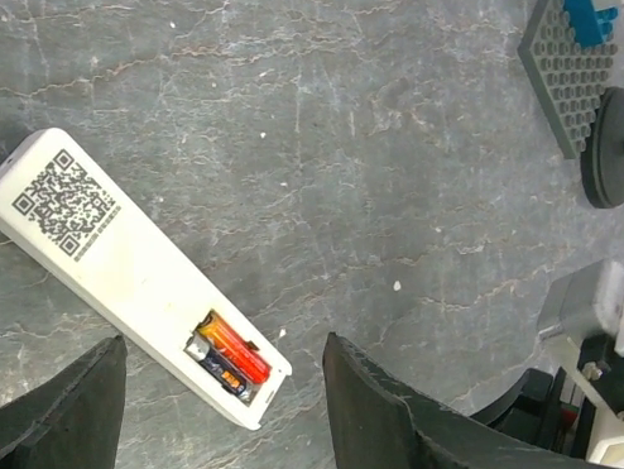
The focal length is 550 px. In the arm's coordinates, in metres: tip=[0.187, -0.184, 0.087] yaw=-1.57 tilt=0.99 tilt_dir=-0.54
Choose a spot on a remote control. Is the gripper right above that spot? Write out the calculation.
Remote control: at (119, 267)
Where the gripper would land: (123, 327)
Gap right in the image ≈ -0.002 m
Gap up in the image ≈ 0.021 m
Image right, in the arm's axes = (cos(yaw), sin(yaw)) = (cos(-1.57), sin(-1.57)) = (0.001, -1.000)
Image up, in the arm's axes = (-sin(yaw), cos(yaw)) = (1.000, 0.001)
Move = gap right × image right + gap up × image up = -0.002 × (0.001, -1.000) + 0.021 × (1.000, 0.001) = (0.021, 0.002) m
New position = tip + move = (0.187, -0.184) + (0.021, 0.002) = (0.208, -0.182) m
Distance to move = √(0.021² + 0.002²) = 0.021 m
Lined up (within 0.02 m)? 0.021 ≥ 0.02, so no
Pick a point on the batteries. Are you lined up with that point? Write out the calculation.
Batteries: at (233, 353)
Where the gripper would land: (123, 327)
Gap right in the image ≈ 0.052 m
Gap up in the image ≈ -0.017 m
Image right, in the arm's axes = (cos(yaw), sin(yaw)) = (cos(-1.57), sin(-1.57)) = (0.001, -1.000)
Image up, in the arm's axes = (-sin(yaw), cos(yaw)) = (1.000, 0.001)
Move = gap right × image right + gap up × image up = 0.052 × (0.001, -1.000) + (-0.017) × (1.000, 0.001) = (-0.017, -0.052) m
New position = tip + move = (0.187, -0.184) + (-0.017, -0.052) = (0.170, -0.236) m
Distance to move = √((-0.017)² + (-0.052)²) = 0.055 m
Lined up (within 0.02 m)? 0.055 ≥ 0.02, so no
